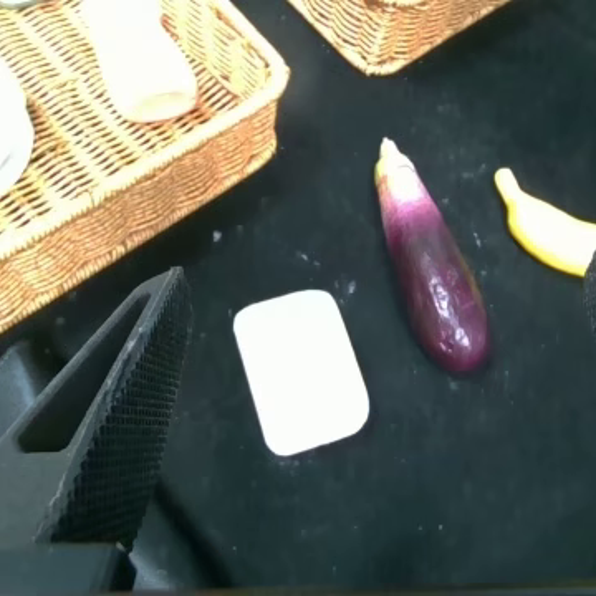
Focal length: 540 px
How wide is the eggplant seen at [441, 290], for grasping purposes? No need to be exact.
Answer:
Approximately 0.04 meters.
